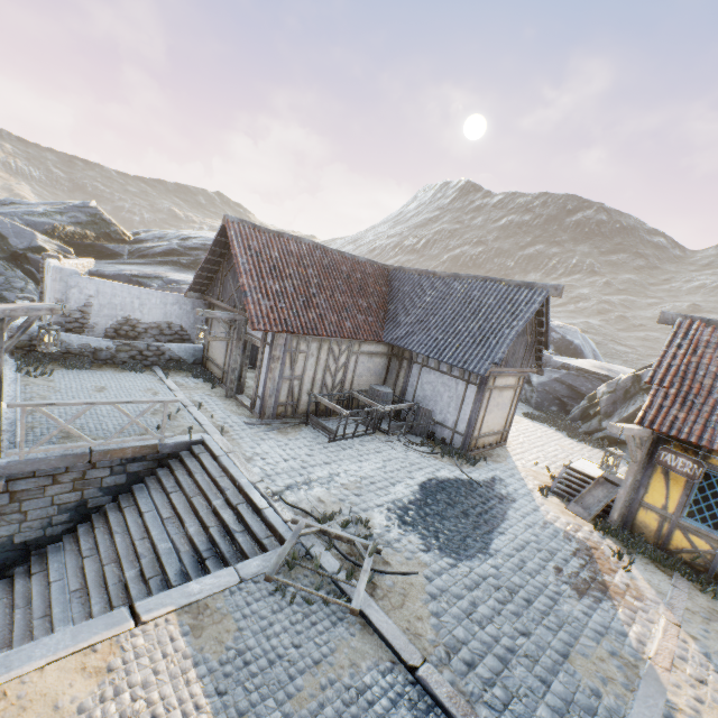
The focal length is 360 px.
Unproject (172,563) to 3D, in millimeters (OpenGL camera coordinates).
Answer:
(-3522, -3861, -6770)

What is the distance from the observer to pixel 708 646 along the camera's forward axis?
6168 mm

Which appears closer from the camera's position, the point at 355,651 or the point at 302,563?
the point at 355,651

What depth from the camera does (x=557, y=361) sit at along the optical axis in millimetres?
22719

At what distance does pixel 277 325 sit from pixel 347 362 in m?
3.26

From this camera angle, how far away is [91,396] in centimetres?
1048

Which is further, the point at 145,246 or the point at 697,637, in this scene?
the point at 145,246

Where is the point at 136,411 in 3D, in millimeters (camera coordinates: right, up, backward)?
(-6315, -1479, -10180)

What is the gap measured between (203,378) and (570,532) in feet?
42.1

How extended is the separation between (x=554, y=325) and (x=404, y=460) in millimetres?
27364

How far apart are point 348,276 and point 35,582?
12.2 metres

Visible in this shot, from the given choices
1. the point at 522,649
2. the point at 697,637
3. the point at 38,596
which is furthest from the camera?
the point at 38,596

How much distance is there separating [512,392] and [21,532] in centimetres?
1409

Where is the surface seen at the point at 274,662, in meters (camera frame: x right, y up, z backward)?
(-1.05, -3.75, -4.44)

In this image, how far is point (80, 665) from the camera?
3.97m

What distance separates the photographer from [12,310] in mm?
6527

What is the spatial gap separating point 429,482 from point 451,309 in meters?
6.45

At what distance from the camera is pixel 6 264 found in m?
17.7

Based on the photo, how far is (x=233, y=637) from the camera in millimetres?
4629

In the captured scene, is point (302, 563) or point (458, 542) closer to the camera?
point (302, 563)

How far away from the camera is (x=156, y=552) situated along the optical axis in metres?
7.08

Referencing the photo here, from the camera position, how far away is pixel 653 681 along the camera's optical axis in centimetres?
527

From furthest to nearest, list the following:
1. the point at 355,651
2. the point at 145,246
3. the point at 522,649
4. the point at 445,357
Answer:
1. the point at 145,246
2. the point at 445,357
3. the point at 522,649
4. the point at 355,651
